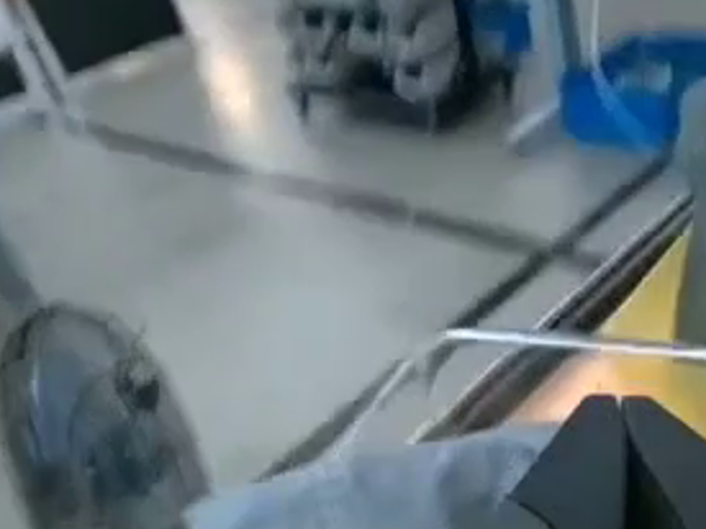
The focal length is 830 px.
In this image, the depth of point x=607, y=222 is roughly 2.40 m.
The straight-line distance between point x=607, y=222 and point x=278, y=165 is 1.51 m.
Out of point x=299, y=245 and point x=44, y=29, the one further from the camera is point x=44, y=29.
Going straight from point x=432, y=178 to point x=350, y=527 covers 2.77 m.
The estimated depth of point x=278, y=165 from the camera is 3.47 m.
